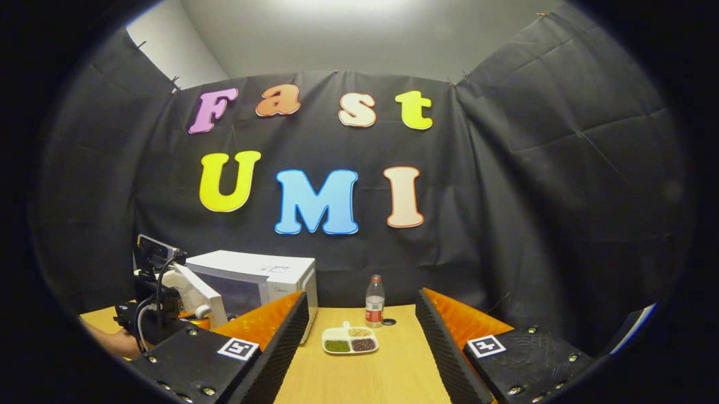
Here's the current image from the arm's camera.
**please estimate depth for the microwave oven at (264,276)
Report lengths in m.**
Maybe 0.504 m.

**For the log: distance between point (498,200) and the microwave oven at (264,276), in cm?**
Roughly 89.5 cm.

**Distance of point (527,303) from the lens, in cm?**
It's about 54.5 cm away.

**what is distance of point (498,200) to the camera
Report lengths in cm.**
The depth is 76.6 cm.

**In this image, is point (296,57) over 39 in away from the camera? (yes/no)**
Yes

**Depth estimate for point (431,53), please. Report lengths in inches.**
Maybe 68.6 in.

